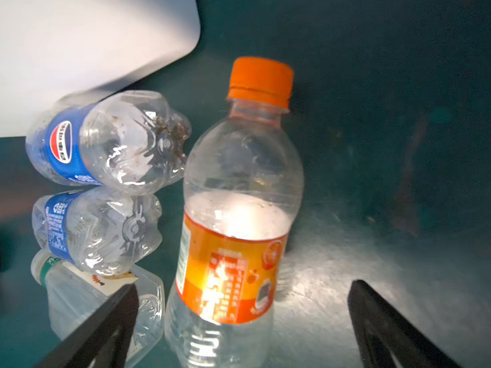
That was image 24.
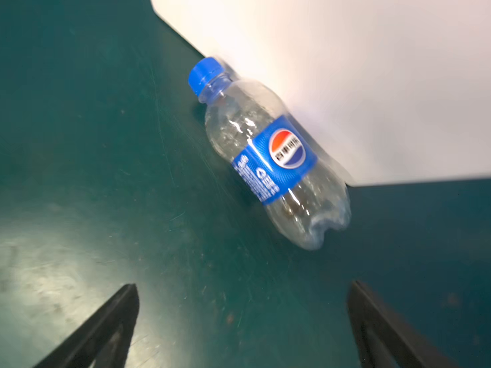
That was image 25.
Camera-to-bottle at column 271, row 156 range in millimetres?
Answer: 155
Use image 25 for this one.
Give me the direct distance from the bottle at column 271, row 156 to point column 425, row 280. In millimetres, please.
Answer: 211
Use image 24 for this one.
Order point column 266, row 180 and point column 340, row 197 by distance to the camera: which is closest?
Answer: point column 266, row 180
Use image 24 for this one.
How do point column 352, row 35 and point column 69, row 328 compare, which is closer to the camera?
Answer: point column 352, row 35
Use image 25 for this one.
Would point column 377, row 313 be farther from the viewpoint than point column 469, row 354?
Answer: no
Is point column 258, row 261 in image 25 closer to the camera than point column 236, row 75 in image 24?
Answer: no
